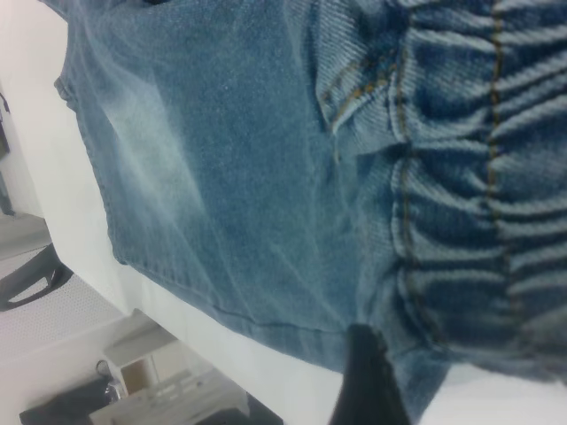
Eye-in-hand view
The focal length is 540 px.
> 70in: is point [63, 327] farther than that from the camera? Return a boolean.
true
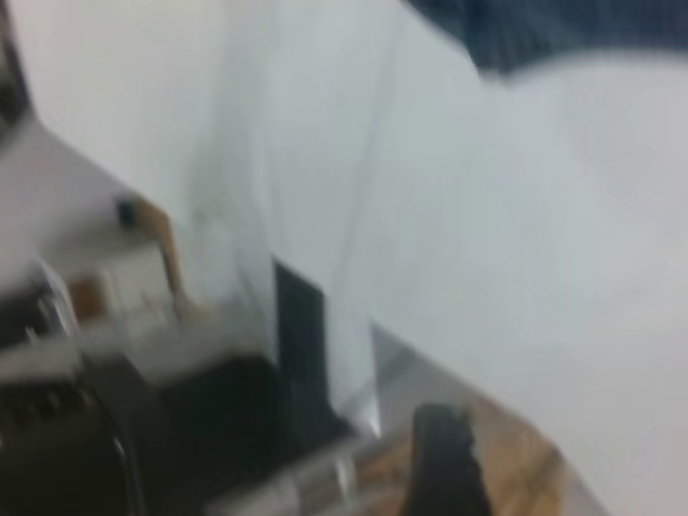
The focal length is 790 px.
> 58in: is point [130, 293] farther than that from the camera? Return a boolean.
true
